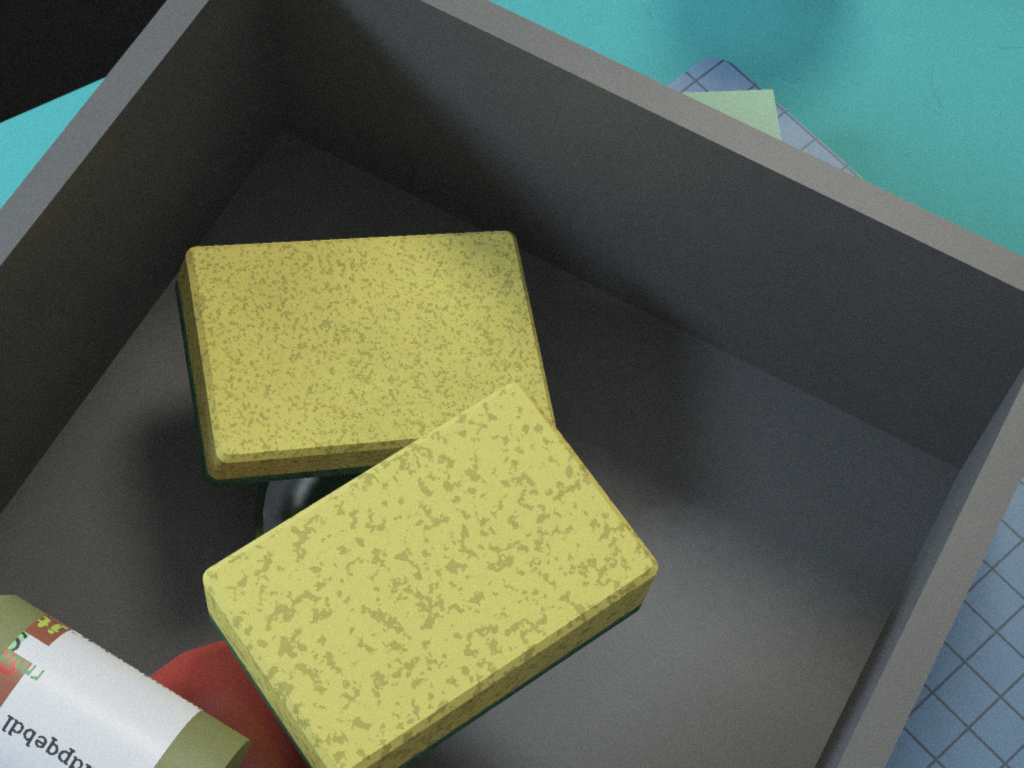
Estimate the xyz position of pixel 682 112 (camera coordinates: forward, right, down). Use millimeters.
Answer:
(632, 53, -85)

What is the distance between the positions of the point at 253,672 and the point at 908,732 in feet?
0.76

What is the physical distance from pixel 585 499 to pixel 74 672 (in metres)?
0.15

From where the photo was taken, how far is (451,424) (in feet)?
1.90

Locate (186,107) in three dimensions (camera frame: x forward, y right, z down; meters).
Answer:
(0.665, -0.107, -0.091)

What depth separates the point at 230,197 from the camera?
0.74m

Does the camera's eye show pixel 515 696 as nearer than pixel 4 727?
No

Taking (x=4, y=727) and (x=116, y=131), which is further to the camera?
(x=116, y=131)

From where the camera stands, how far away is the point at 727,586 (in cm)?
68.7

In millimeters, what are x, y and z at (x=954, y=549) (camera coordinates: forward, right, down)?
(570, 124, 46)

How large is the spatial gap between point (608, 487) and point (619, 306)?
7.2cm

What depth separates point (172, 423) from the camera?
2.305 feet

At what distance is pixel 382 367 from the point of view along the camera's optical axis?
0.66 m

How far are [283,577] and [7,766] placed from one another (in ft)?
0.29

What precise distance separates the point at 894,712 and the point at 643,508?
0.17 metres

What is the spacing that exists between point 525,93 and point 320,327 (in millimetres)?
101

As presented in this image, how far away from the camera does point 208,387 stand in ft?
2.09

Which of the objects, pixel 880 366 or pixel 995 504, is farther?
pixel 880 366

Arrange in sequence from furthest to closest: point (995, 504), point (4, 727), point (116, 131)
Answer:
1. point (116, 131)
2. point (995, 504)
3. point (4, 727)

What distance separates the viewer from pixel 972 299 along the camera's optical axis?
62.6 centimetres

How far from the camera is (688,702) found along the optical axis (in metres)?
0.67

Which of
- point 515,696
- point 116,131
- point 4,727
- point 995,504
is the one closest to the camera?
point 4,727

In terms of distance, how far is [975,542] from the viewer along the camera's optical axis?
1.875 feet
